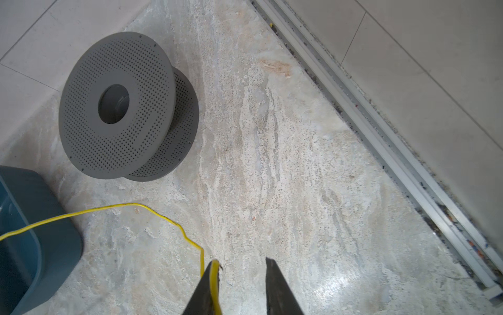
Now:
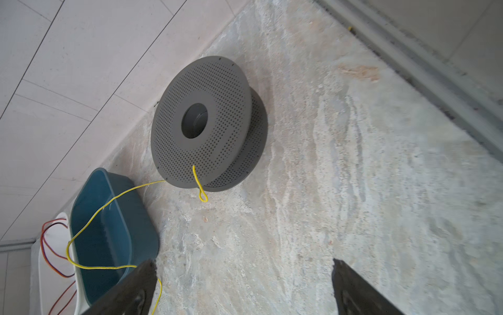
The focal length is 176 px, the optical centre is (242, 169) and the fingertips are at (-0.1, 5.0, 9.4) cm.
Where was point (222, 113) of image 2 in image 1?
[145, 97]
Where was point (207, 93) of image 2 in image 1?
[127, 74]
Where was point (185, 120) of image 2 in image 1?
[103, 103]
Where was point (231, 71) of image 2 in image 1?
[153, 52]
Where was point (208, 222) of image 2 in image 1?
[140, 213]
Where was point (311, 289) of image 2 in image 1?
[238, 260]
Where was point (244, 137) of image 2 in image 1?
[168, 123]
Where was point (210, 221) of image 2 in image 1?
[142, 212]
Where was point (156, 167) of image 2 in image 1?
[68, 156]
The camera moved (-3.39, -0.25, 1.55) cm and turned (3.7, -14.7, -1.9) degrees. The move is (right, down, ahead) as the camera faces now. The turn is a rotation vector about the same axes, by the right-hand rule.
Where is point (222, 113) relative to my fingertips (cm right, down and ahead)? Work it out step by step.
Match in image 1: (145, 97)
Lens distortion: small
With the camera's turn undone = (145, 97) rotated by (-3.7, 14.7, 1.9) degrees = (201, 114)
Disparity in x = 201 - 222 = -21 px
Pixels from centre = 201 - 242 = -41 px
Depth = (focal length × move right - pixels from centre × move ahead) / disparity = (176 × (-3.39) - (-41) × 1.55) / (-21) = (-596.64 - (-63.55)) / (-21) = -533.09 / (-21) = 25.4 cm
Right of the camera ≈ -2.8 cm
Down from the camera ≈ -7.6 cm
From the fingertips = (right, down, depth) - fingertips = (-2.8, -7.6, 25.4) - (-0.1, 5.0, 9.4) = (-2.7, -12.6, 16.0) cm
If I closed now, would that point be between the fingertips? no
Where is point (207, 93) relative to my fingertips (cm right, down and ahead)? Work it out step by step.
Match in image 1: (127, 74)
Lens distortion: small
With the camera's turn undone = (127, 74) rotated by (-3.7, 14.7, 1.9) degrees = (188, 95)
Disparity in x = 188 - 207 = -19 px
Pixels from centre = 188 - 242 = -54 px
Depth = (focal length × move right - pixels from centre × move ahead) / disparity = (176 × (-3.39) - (-54) × 1.55) / (-19) = (-596.64 - (-83.7)) / (-19) = -512.94 / (-19) = 27.0 cm
Right of the camera ≈ -5.4 cm
Down from the camera ≈ -10.9 cm
From the fingertips = (right, down, depth) - fingertips = (-5.4, -10.9, 27.0) - (-0.1, 5.0, 9.4) = (-5.3, -15.9, 17.6) cm
If I closed now, would that point be between the fingertips? no
